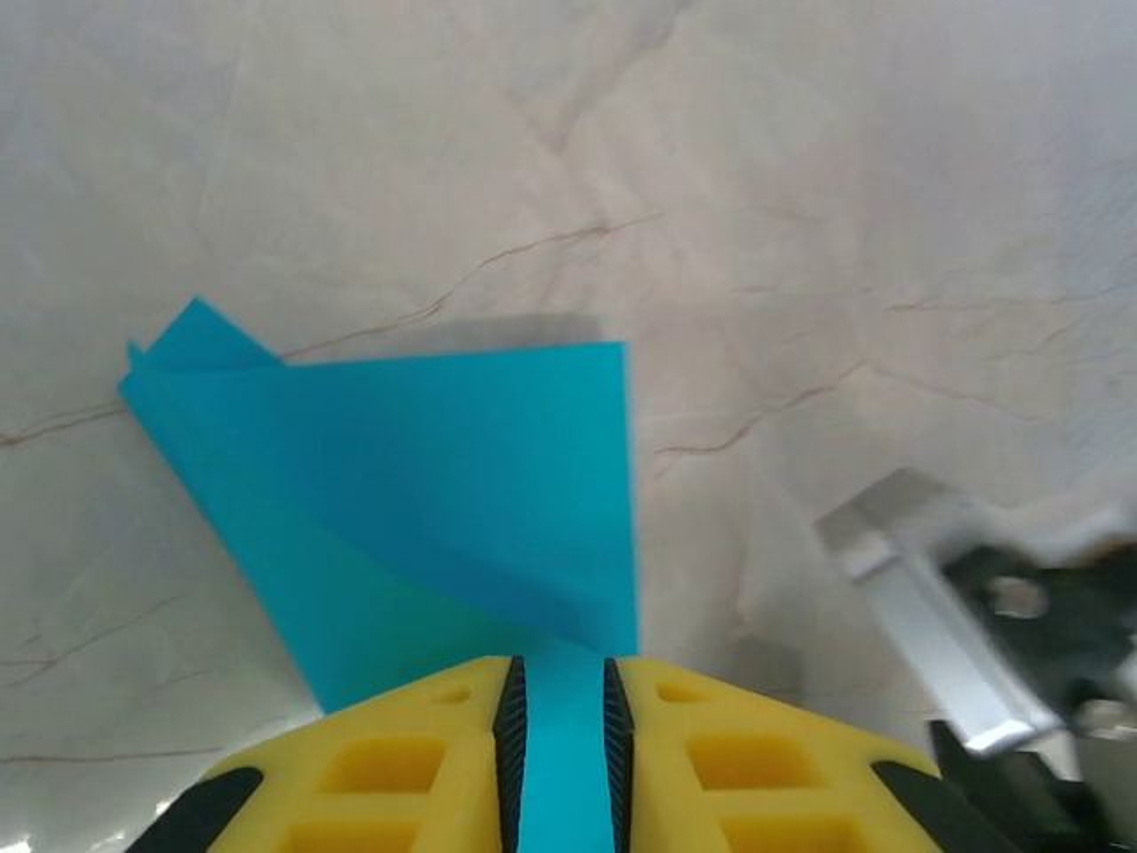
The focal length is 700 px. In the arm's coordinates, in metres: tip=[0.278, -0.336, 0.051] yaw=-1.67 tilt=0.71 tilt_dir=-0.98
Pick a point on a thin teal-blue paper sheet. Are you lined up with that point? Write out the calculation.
Thin teal-blue paper sheet: pixel (420, 514)
Going straight down, the gripper lands at: (460, 630)
Error right in the image ≈ -0.007 m
Error up in the image ≈ 0.020 m
Image right, in the arm's axes = (cos(yaw), sin(yaw)) = (cos(-1.67), sin(-1.67)) = (-0.099, -0.995)
Image up, in the arm's axes = (-sin(yaw), cos(yaw)) = (0.995, -0.099)
Move = error right × image right + error up × image up = -0.007 × (-0.099, -0.995) + 0.020 × (0.995, -0.099) = (0.021, 0.005) m
Target = tip + move = (0.278, -0.336) + (0.021, 0.005) = (0.299, -0.331) m
Distance to move = √(0.021² + 0.005²) = 0.022 m
Lined up (within 0.02 m)? 0.022 ≥ 0.02, so no
